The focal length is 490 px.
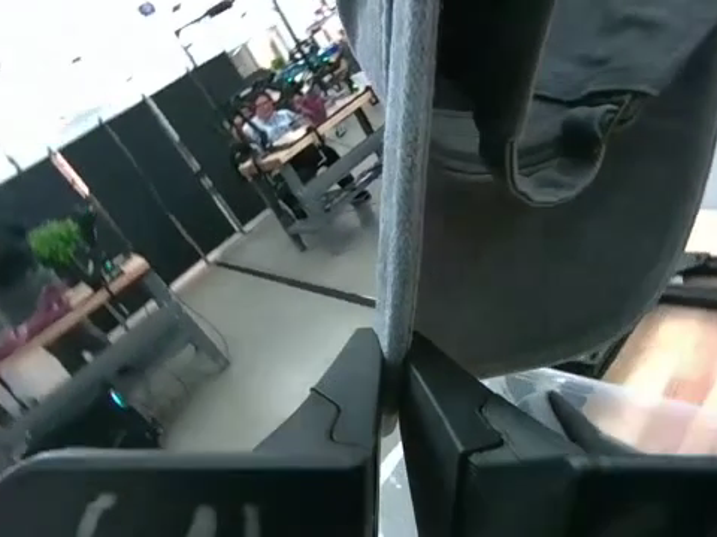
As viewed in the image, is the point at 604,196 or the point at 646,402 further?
the point at 646,402

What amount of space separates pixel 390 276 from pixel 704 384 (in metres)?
0.523

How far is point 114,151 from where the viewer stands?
13.608 feet

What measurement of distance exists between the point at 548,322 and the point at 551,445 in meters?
0.107

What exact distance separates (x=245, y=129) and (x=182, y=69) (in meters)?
1.083

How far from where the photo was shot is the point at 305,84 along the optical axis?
12.539 ft

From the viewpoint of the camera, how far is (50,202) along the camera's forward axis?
398.3 centimetres

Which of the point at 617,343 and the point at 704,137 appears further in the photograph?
the point at 617,343

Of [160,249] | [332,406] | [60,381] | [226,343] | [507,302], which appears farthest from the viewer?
[160,249]

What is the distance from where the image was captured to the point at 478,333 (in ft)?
0.511

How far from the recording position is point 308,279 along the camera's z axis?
3.691 meters

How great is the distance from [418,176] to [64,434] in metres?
3.295

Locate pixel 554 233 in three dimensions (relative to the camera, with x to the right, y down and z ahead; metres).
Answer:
(0.065, -0.012, 0.160)

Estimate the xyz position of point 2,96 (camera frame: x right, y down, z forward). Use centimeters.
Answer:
(-280.5, -135.8, 373.9)

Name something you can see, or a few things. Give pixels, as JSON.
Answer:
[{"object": "grey-blue cap", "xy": [572, 196]}]

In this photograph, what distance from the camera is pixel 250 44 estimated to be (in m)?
4.408

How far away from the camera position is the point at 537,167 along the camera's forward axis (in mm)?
158

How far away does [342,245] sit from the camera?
3.910 m
